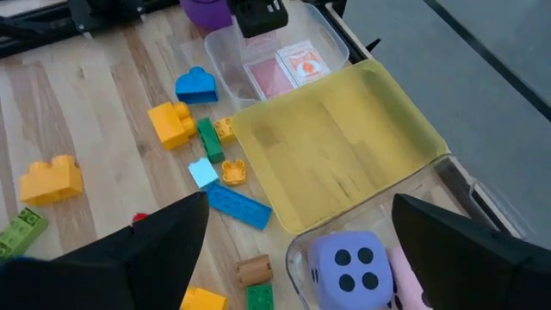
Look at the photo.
The longest side of the blue block at [228, 201] is approximately 9.6cm.
In reality, the blue block at [228, 201] is 3.2cm wide.
The image puts the green block at [207, 133] at a depth of 41.9cm.
The blue block at [228, 201] has a depth from the camera of 39.9cm.
